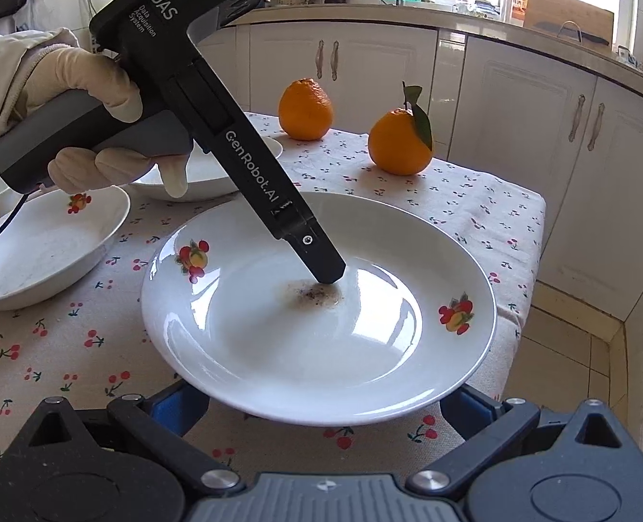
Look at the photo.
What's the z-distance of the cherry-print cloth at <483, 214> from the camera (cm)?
35.5 cm
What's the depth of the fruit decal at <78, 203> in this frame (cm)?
30.1 cm
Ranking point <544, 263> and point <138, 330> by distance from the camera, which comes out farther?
point <544, 263>
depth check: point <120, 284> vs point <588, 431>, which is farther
point <120, 284>
